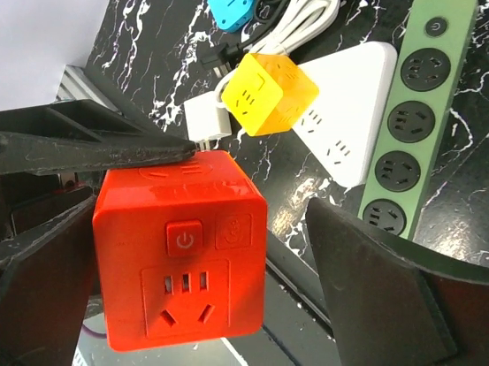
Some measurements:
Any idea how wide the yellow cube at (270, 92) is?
Around 0.081 m
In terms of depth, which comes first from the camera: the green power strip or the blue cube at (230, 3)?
The green power strip
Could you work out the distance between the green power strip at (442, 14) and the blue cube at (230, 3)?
Around 0.237 m
